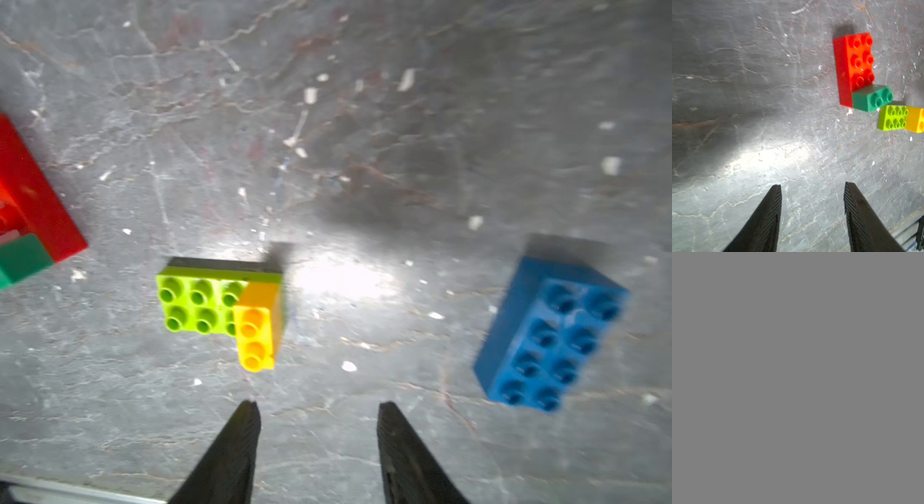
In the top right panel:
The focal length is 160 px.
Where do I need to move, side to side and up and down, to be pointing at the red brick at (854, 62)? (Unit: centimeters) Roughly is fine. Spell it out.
right: four centimetres, up: six centimetres
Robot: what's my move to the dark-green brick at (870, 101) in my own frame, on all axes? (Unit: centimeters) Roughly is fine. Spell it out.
right: five centimetres, up: three centimetres, forward: six centimetres
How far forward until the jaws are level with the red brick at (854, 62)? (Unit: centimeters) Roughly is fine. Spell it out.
eight centimetres
